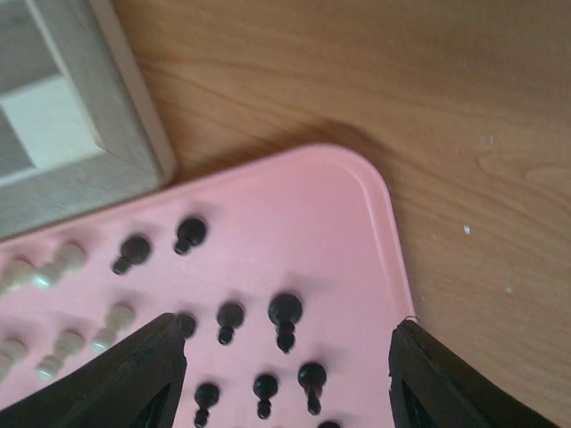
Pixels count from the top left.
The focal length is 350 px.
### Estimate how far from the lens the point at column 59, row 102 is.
14.2 centimetres

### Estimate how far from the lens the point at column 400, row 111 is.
16.7 centimetres

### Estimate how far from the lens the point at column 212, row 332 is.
20.6 centimetres

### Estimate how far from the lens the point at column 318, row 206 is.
18.0 centimetres

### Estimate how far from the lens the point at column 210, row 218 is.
18.2 centimetres

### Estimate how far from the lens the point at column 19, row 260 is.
18.9 centimetres

